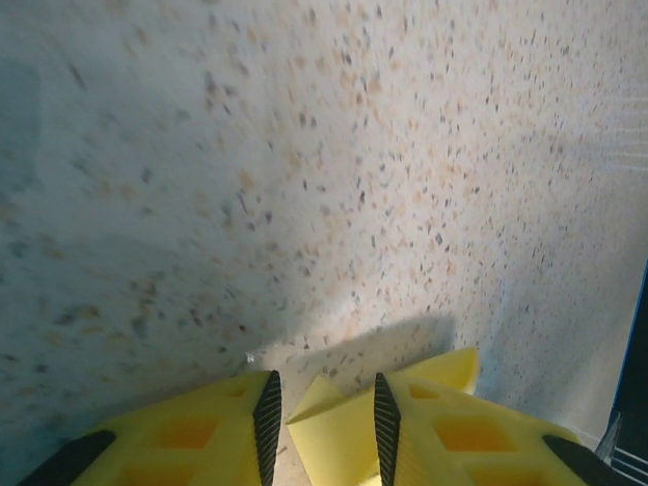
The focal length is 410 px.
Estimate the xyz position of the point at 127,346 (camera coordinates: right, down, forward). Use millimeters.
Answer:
(-36, 19, 73)

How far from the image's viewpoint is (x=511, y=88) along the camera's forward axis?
155 mm

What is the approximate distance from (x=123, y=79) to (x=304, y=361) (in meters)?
0.08

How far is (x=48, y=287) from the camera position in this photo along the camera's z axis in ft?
0.20

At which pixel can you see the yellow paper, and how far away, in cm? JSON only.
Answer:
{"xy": [332, 440], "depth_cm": 11.5}

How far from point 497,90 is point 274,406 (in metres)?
0.13

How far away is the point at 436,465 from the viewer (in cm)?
5.5

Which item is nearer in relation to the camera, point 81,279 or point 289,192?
point 81,279

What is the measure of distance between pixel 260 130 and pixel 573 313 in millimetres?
298

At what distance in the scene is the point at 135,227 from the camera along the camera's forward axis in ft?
0.23

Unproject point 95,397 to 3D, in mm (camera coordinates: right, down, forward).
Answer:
(-41, 27, 71)

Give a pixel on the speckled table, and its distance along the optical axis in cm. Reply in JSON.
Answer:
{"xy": [300, 150], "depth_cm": 9.1}

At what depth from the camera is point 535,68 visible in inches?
6.54

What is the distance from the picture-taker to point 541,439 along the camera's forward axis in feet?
0.20

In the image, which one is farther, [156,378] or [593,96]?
[593,96]

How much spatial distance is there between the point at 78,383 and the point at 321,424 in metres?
0.07

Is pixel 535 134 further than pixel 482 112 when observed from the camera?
Yes

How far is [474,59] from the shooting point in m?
0.13

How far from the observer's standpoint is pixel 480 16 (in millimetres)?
130
